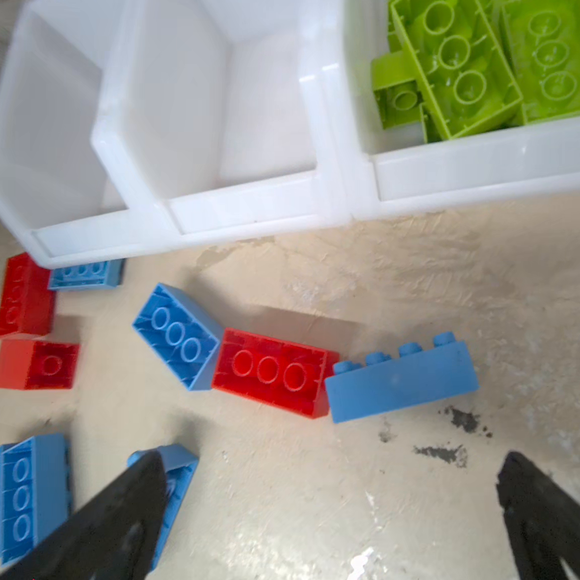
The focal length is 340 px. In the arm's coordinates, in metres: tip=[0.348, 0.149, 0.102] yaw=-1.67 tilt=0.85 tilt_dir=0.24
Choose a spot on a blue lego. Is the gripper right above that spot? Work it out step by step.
Blue lego: pixel (427, 376)
Going straight down, the gripper lands at: (390, 447)
Offset right in the image ≈ 0.024 m
Offset up in the image ≈ 0.030 m
Image right, in the arm's axes = (cos(yaw), sin(yaw)) = (cos(-1.67), sin(-1.67)) = (-0.099, -0.995)
Image up, in the arm's axes = (-sin(yaw), cos(yaw)) = (0.995, -0.099)
Move = offset right × image right + offset up × image up = 0.024 × (-0.099, -0.995) + 0.030 × (0.995, -0.099) = (0.027, -0.027) m
New position = tip + move = (0.348, 0.149) + (0.027, -0.027) = (0.375, 0.122) m
Distance to move = √(0.027² + (-0.027)²) = 0.038 m
Lined up (within 0.02 m)? 0.038 ≥ 0.02, so no
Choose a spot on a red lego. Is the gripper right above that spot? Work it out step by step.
Red lego: pixel (276, 372)
Going straight down, the gripper lands at: (390, 447)
Offset right in the image ≈ -0.055 m
Offset up in the image ≈ 0.035 m
Image right, in the arm's axes = (cos(yaw), sin(yaw)) = (cos(-1.67), sin(-1.67)) = (-0.099, -0.995)
Image up, in the arm's axes = (-sin(yaw), cos(yaw)) = (0.995, -0.099)
Move = offset right × image right + offset up × image up = -0.055 × (-0.099, -0.995) + 0.035 × (0.995, -0.099) = (0.040, 0.051) m
New position = tip + move = (0.348, 0.149) + (0.040, 0.051) = (0.388, 0.200) m
Distance to move = √(0.040² + 0.051²) = 0.065 m
Lined up (within 0.02 m)? 0.065 ≥ 0.02, so no
